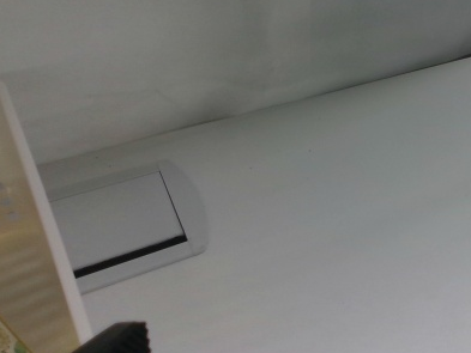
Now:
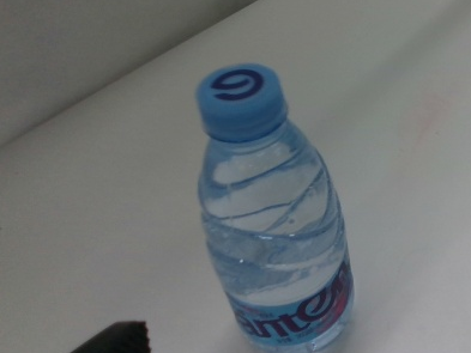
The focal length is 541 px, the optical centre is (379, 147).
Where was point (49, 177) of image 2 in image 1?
[335, 103]
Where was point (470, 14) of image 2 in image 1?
out of view
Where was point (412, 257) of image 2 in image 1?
out of view
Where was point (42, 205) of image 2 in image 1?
[329, 119]
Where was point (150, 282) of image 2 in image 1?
[393, 195]
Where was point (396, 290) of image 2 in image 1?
out of view
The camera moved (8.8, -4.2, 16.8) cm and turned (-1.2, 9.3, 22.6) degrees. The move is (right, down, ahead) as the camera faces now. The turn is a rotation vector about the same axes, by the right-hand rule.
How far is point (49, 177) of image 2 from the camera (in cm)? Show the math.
In image 1: (335, 103)
Lens distortion: small
Corrected for the turn = (335, 103) rotated by (1.2, -9.3, -22.6) degrees = (230, 129)
Disparity in x = 230 - 49 = 181 px
Pixels from centre = 230 - 379 = -149 px
Depth = (focal length * move right - pixels from centre * move ahead) / disparity = (541 * 8.8 - (-149) * 16.8) / 181 = (4760.8 - (-2503.2)) / 181 = 7264 / 181 = 40.1 cm
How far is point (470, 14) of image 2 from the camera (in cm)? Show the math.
In image 1: out of view, so can't triangulate
Estimated depth ≈ 50.9 cm
